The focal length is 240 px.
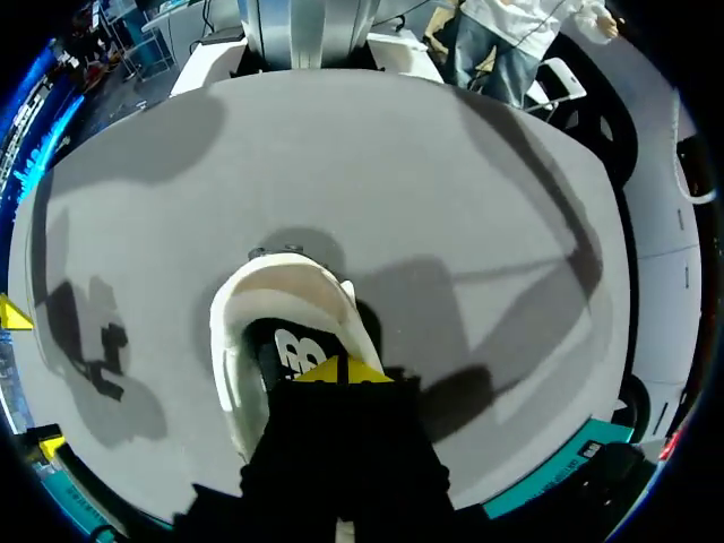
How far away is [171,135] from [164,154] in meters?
0.027

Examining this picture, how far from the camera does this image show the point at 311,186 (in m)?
0.195

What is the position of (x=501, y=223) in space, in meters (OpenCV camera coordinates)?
(0.162, -0.052, 0.224)

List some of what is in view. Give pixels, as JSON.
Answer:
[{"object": "insole", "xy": [293, 351]}]

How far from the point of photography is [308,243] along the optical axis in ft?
0.620

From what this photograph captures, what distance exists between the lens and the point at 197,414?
153 mm

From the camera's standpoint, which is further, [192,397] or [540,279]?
[540,279]

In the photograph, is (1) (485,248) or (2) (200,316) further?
(1) (485,248)

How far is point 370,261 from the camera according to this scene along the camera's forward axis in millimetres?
195

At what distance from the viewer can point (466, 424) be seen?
0.192m

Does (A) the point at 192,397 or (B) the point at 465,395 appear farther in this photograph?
(B) the point at 465,395

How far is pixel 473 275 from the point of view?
210 mm

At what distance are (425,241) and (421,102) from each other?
18.0 cm

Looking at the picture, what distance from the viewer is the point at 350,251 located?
19.4cm

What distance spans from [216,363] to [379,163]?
0.205 metres

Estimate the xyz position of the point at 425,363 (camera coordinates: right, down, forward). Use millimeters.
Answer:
(63, 81, 192)

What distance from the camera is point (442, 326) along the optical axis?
7.83 inches

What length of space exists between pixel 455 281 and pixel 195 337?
0.235m
